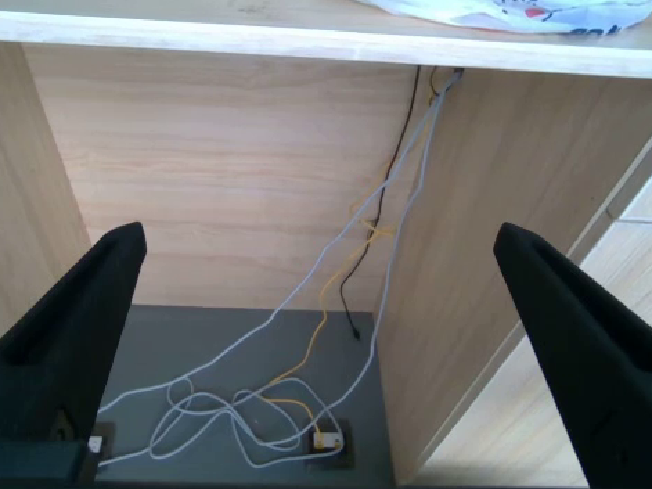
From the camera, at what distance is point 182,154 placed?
96.2cm

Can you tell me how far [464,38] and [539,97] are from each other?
0.341 metres

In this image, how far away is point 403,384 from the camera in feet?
3.447

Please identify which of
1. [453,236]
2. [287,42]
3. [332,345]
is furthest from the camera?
[332,345]

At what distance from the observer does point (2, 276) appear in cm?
72.7

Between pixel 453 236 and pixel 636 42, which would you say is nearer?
pixel 636 42

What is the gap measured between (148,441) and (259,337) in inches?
14.67

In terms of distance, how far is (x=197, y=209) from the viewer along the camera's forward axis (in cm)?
106.9

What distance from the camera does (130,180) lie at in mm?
1002

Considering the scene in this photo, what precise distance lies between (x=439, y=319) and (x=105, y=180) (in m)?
0.751

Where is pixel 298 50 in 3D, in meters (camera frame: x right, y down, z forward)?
(-0.017, -0.118, 0.288)

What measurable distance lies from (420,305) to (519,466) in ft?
1.143

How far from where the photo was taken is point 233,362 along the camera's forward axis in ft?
3.981

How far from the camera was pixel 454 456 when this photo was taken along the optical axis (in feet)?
2.877

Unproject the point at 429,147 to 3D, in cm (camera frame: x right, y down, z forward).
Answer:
(20.2, -18.9, 93.9)

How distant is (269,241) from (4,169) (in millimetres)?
578

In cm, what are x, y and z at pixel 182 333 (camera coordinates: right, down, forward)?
(-39.2, 24.3, 125.3)

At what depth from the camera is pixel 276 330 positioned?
4.216 feet

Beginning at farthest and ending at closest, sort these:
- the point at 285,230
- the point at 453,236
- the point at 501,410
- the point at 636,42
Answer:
the point at 285,230 > the point at 453,236 > the point at 501,410 > the point at 636,42

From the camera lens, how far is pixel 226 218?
109.0 centimetres

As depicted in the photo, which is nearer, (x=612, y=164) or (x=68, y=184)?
(x=612, y=164)

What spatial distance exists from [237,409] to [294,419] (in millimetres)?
141

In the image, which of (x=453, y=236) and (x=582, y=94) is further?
(x=453, y=236)
